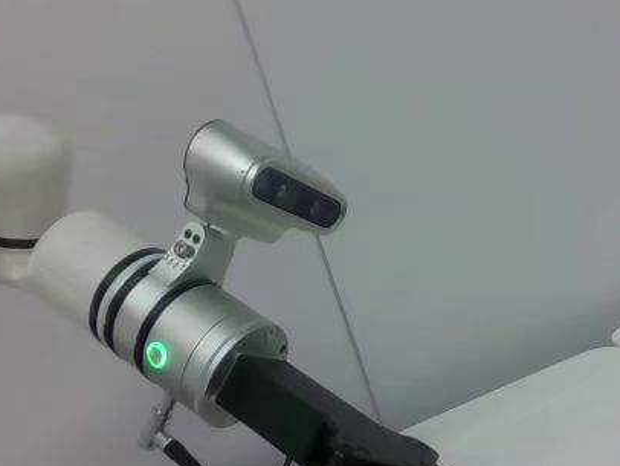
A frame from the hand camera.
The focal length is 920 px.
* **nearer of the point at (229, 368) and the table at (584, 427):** point at (229, 368)
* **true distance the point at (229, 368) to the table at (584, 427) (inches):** 12.8
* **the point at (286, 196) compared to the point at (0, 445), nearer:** point at (286, 196)
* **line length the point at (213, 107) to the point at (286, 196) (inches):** 11.9
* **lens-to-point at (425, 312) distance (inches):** 33.1
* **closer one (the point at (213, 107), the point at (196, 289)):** point at (196, 289)
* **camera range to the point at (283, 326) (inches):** 32.1
